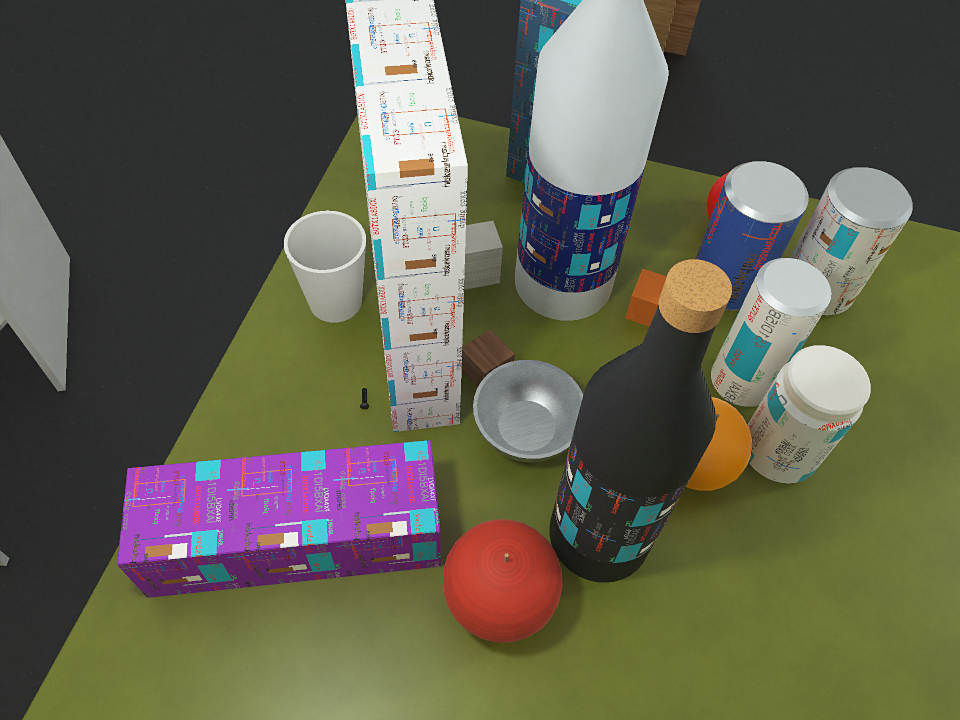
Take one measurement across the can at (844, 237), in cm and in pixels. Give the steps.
Real size: about 6.3 cm
Edges: (812, 216), (879, 260)
Apparent size = sqrt((879 - 812)^2 + (260 - 216)^2) = 80 px
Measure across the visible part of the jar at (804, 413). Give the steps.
Real size: about 5.9 cm
Edges: (768, 390), (841, 438)
Apparent size = sqrt((841 - 768)^2 + (438 - 390)^2) = 87 px
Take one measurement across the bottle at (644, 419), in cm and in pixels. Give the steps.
Real size: about 7.3 cm
Edges: (586, 387), (704, 452)
Apparent size = sqrt((704 - 586)^2 + (452 - 387)^2) = 135 px
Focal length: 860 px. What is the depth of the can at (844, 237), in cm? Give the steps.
Distance from the camera = focal length * real size / apparent size = 860 * 6.3 / 80 = 67.7 cm
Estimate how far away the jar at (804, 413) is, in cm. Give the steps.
Distance from the camera = focal length * real size / apparent size = 860 * 5.9 / 87 = 58.3 cm
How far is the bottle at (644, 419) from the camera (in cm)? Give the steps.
Distance from the camera = focal length * real size / apparent size = 860 * 7.3 / 135 = 46.5 cm
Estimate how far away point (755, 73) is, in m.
2.297
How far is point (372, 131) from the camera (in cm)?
46.5
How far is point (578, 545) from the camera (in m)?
0.588
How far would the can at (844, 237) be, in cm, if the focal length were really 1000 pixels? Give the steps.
Distance from the camera = focal length * real size / apparent size = 1000 * 6.3 / 80 = 78.8 cm
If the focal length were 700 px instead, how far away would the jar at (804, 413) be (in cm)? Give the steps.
Distance from the camera = focal length * real size / apparent size = 700 * 5.9 / 87 = 47.5 cm
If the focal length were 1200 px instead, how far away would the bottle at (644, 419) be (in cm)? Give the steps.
Distance from the camera = focal length * real size / apparent size = 1200 * 7.3 / 135 = 64.9 cm
